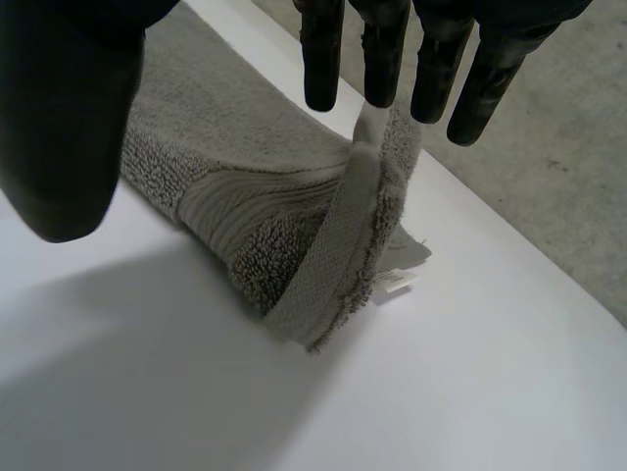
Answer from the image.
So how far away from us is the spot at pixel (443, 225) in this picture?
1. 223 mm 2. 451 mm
2.
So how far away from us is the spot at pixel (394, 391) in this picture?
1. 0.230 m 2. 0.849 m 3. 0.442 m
1.
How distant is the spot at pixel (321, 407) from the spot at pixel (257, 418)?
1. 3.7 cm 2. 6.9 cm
1.
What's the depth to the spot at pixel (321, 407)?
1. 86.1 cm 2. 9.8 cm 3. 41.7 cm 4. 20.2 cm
4.
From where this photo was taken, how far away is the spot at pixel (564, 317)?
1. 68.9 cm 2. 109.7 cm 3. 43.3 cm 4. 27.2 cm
3.
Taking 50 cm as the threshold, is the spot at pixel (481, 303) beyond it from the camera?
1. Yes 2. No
2.
